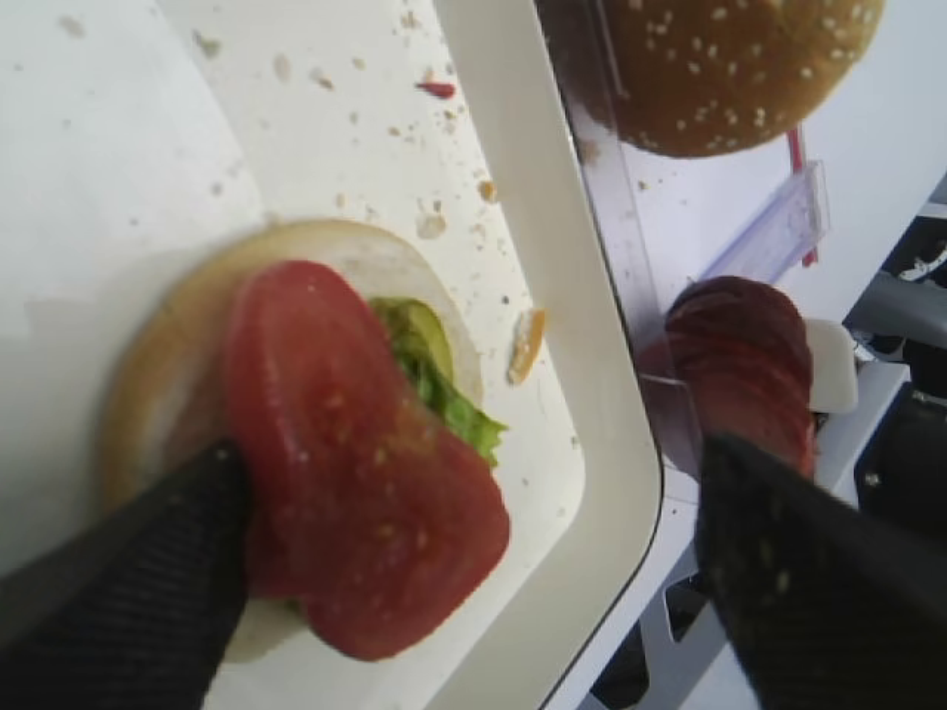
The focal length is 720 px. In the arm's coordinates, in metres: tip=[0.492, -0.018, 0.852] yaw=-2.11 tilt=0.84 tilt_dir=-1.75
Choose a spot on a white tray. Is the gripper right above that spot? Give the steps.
White tray: at (150, 151)
Where the gripper would land: (409, 465)
Offset right in the image ≈ -0.026 m
Offset up in the image ≈ 0.058 m
Image right, in the arm's axes = (cos(yaw), sin(yaw)) = (cos(-2.11), sin(-2.11)) = (-0.513, -0.858)
Image up, in the arm's axes = (-sin(yaw), cos(yaw)) = (0.858, -0.513)
Move = offset right * image right + offset up * image up = -0.026 * (-0.513, -0.858) + 0.058 * (0.858, -0.513) = (0.063, -0.007) m
New position = tip + move = (0.492, -0.018) + (0.063, -0.007) = (0.555, -0.025) m
Distance to move = sqrt(0.063^2 + (-0.007)^2) = 0.063 m
Lined up (within 0.02 m)? 0.063 >= 0.02, so no
